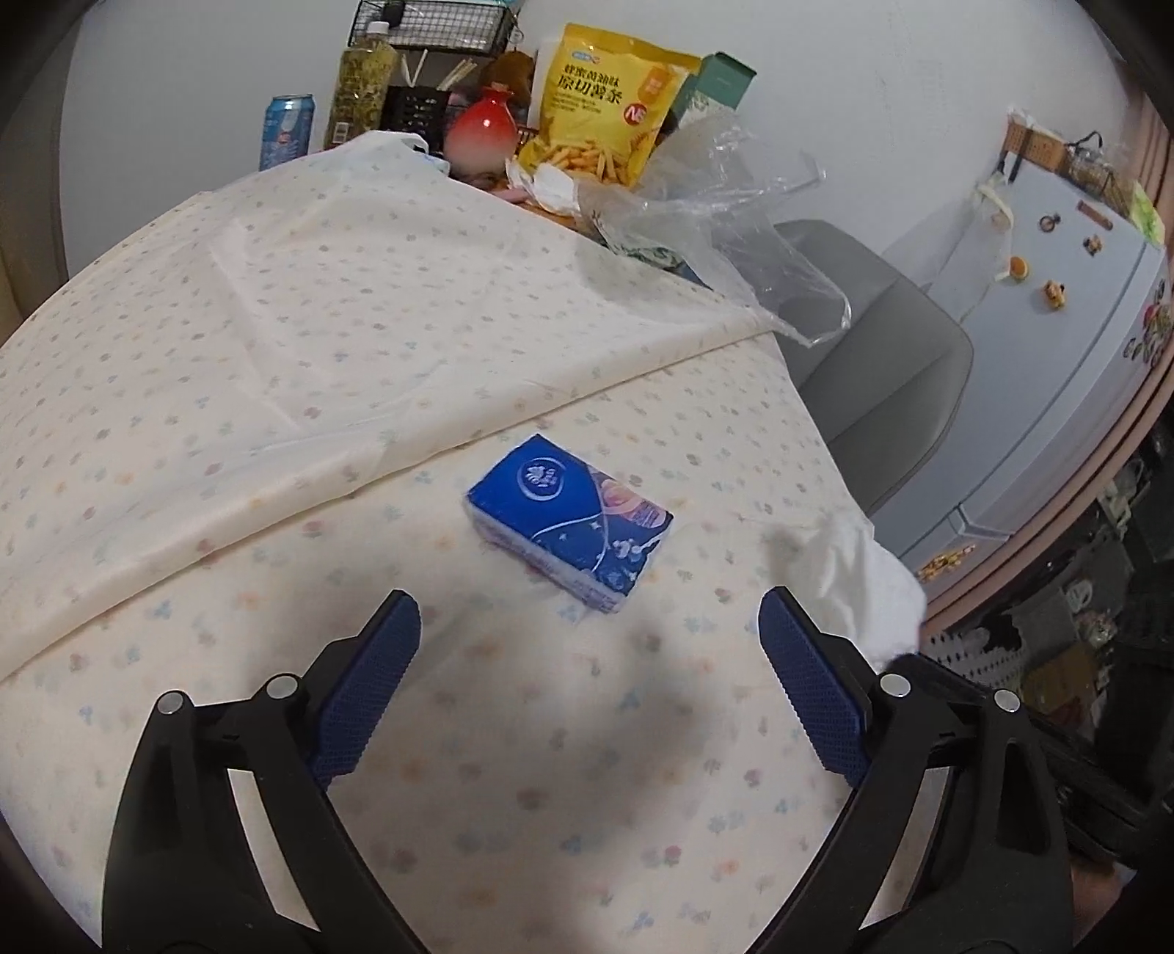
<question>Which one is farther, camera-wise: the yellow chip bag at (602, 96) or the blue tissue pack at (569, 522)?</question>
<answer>The yellow chip bag is the farther one.</answer>
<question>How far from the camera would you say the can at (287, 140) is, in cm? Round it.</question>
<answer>Depth: 33 centimetres.</answer>
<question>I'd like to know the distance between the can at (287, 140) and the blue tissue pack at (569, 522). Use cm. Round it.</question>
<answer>Somewhere around 55 centimetres.</answer>
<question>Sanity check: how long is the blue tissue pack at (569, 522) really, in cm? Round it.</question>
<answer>Estimated 7 centimetres.</answer>
